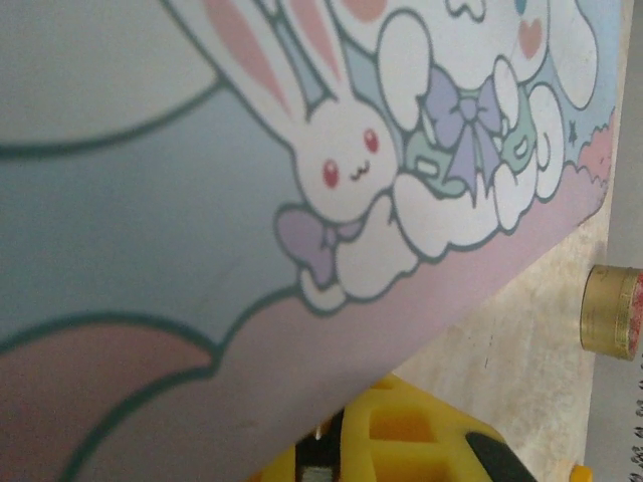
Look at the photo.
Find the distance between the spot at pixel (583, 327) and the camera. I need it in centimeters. 40.4
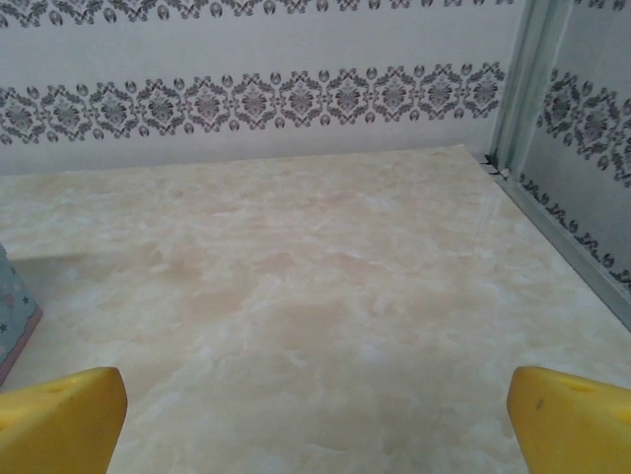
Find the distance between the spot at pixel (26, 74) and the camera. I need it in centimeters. 45.9
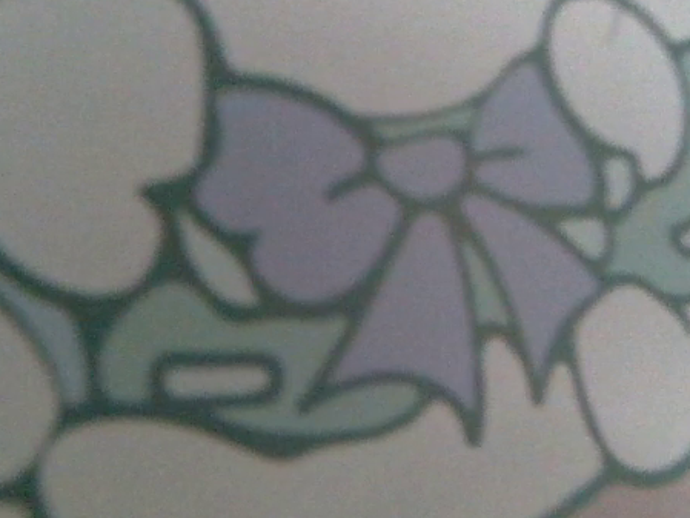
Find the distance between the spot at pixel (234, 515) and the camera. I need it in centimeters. 2.8
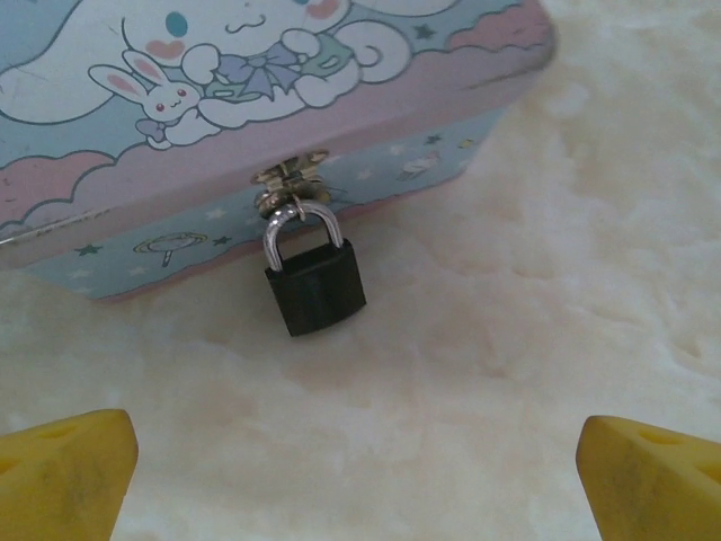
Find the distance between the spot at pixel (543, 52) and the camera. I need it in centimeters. 12.6
